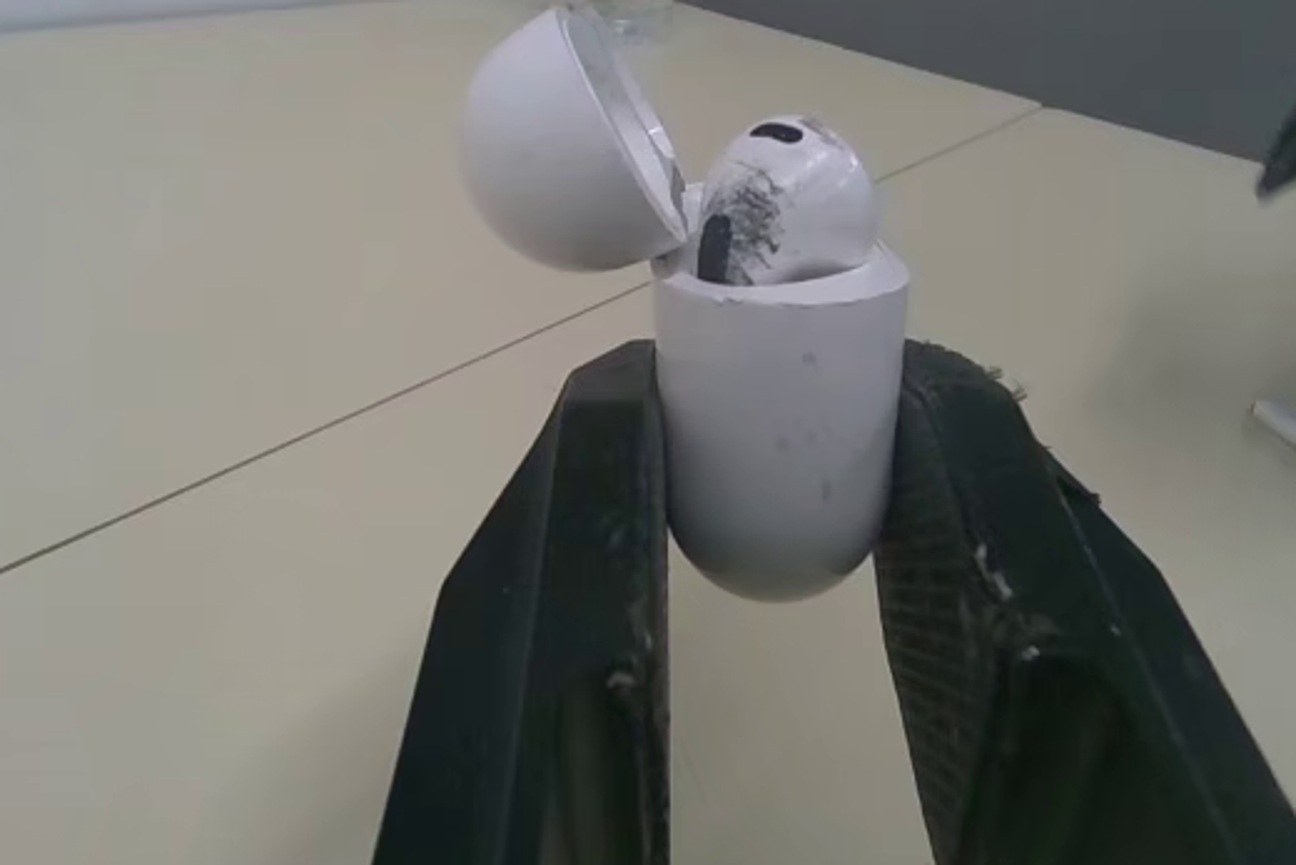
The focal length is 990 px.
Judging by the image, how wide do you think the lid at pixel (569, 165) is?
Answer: The physical width of the lid at pixel (569, 165) comes out to 1.5 cm.
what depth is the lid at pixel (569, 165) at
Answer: In camera coordinates, the lid at pixel (569, 165) has a depth of 7.2 cm.
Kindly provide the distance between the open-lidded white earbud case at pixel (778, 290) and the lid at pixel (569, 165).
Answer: distance from the open-lidded white earbud case at pixel (778, 290) to the lid at pixel (569, 165) is roughly 1.8 cm
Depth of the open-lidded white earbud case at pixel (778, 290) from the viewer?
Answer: From the lens, the open-lidded white earbud case at pixel (778, 290) is about 7.2 cm away.
